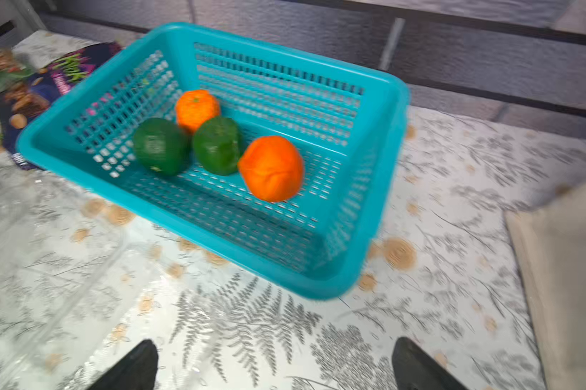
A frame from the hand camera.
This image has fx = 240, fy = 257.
Question: Along the line the hand is pointing, how far ahead of the fingertips does the round orange fruit seen at 270,164 lie (m)? Roughly is fine. Tell me briefly.
Answer: Around 0.21 meters to go.

Question: Along the line the hand is pointing, how far ahead of the fingertips does the teal basket seen at 334,105 lie (m)? Roughly is fine. Tell me briefly.
Answer: Around 0.29 meters to go.

Question: Along the line the hand is pointing, how far ahead of the fingertips does the green fruit seen at 160,139 lie (m)? Roughly is fine. Tell me briefly.
Answer: Around 0.23 meters to go.

Question: left/right + up/down from the gripper axis to the green fruit seen at 160,139
Report lengths in m. Roughly is fine. Tell me briefly.
Answer: Adjust 0.14 meters to the left and 0.03 meters up.

